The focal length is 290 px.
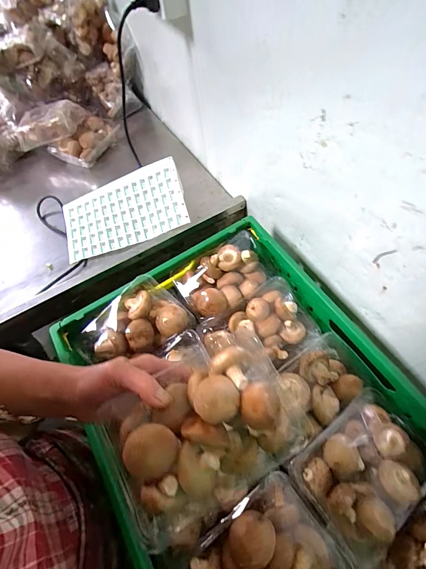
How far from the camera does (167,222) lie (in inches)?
22.97

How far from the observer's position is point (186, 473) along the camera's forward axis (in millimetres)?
251

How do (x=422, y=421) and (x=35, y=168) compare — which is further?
(x=35, y=168)

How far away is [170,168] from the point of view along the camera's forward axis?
1.929 ft

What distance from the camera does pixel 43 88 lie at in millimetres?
726

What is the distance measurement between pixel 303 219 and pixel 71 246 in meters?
0.472

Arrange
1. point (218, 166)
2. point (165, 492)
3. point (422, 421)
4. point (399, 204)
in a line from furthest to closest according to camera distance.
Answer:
1. point (218, 166)
2. point (422, 421)
3. point (399, 204)
4. point (165, 492)

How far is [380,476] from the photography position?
354mm

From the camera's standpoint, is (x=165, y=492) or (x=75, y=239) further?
(x=75, y=239)

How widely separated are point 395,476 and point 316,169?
0.399 metres

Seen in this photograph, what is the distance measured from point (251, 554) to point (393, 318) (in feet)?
1.099

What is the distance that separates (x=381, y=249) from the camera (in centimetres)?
35.8

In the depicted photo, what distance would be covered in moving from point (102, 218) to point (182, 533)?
54.9cm

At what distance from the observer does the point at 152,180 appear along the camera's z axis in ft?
1.947

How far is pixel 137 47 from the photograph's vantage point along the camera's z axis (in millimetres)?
661

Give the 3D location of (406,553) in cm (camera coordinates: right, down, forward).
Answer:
(22.2, 30.6, 33.0)

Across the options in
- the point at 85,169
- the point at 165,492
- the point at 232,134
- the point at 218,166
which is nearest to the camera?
the point at 165,492

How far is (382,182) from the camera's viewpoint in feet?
1.008

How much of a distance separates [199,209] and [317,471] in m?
0.509

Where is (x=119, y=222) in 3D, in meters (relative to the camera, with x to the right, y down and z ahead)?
(-0.197, -0.132, 0.606)

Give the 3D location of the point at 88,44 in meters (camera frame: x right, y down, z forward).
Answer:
(-0.315, -0.609, 0.721)

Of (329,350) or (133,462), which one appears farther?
(329,350)

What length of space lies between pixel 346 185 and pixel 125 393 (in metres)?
0.345
